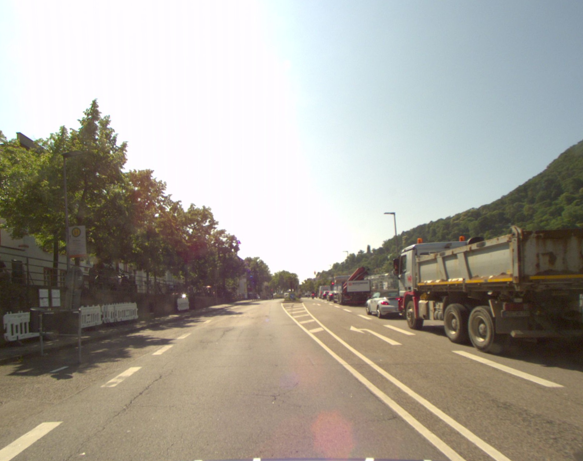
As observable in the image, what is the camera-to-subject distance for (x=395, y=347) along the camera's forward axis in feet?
31.0

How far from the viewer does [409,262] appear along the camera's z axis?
41.6ft

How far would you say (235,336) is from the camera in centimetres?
1198

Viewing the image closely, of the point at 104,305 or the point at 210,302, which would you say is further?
the point at 210,302

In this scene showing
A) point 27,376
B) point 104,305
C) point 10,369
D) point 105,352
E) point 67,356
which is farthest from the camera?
point 104,305

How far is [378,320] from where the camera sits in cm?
1720

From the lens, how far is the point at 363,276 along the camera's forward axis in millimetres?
30116

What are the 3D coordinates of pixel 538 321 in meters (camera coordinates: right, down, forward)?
(4.93, 1.87, 7.07)

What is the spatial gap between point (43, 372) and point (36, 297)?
16.9ft

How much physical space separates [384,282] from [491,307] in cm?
3876

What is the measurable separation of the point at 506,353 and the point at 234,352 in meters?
6.36

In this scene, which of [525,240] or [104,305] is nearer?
[525,240]

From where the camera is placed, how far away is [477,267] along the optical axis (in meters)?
8.14

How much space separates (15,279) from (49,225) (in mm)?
5439

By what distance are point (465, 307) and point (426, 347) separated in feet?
4.97

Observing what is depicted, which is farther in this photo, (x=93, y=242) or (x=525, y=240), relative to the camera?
(x=93, y=242)

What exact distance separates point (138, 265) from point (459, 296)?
28075 millimetres

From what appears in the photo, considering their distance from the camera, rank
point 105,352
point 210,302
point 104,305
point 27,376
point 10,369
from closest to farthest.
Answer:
point 27,376
point 10,369
point 105,352
point 104,305
point 210,302

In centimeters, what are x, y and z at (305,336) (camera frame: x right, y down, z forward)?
(45, 381, 1168)

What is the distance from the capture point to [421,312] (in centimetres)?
1146

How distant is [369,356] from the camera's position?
816 cm

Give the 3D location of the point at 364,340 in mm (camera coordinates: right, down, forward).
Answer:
(2367, 3609, 10871)

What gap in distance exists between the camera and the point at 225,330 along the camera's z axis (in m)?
13.7
